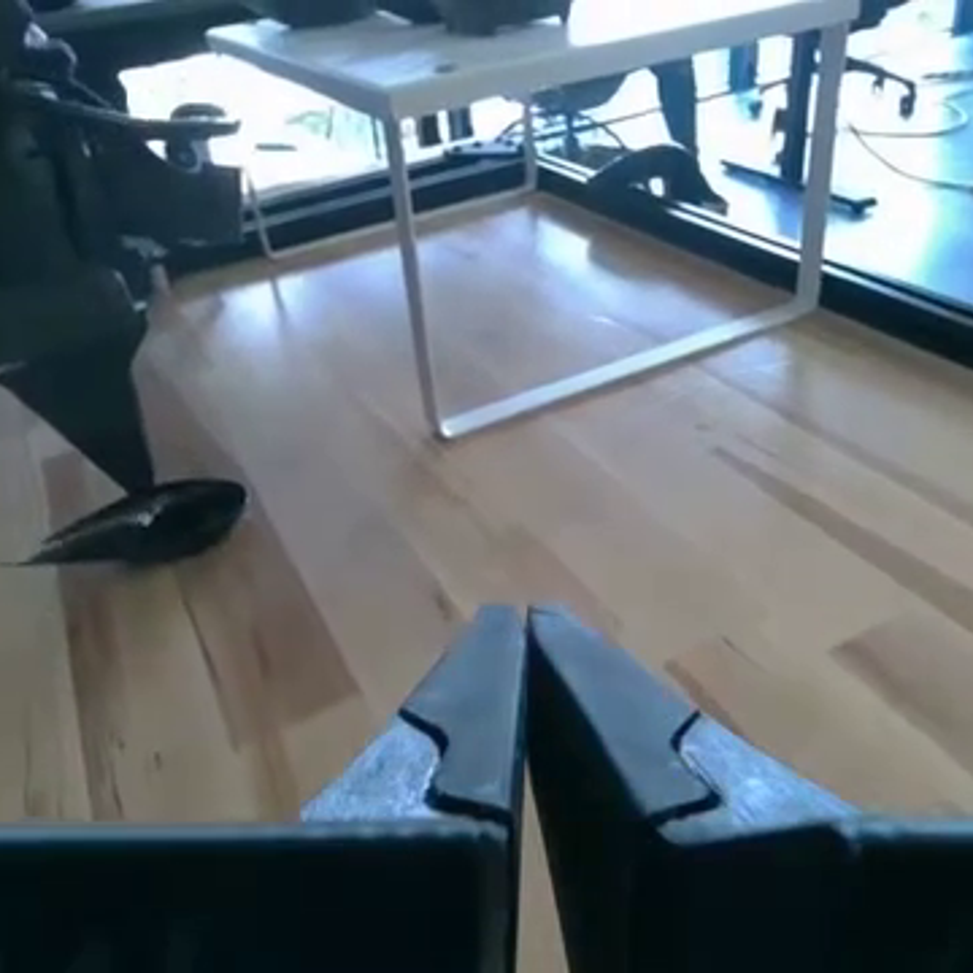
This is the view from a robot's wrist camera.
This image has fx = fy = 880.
[INFO] true length of the teardrop-shaped black plate seen at (163,525): 3.5 in.
[INFO] the teardrop-shaped black plate seen at (163,525) depth value: 14.0 in.
[INFO] the teardrop-shaped black plate seen at (163,525) aperture needed: 1.1 in.
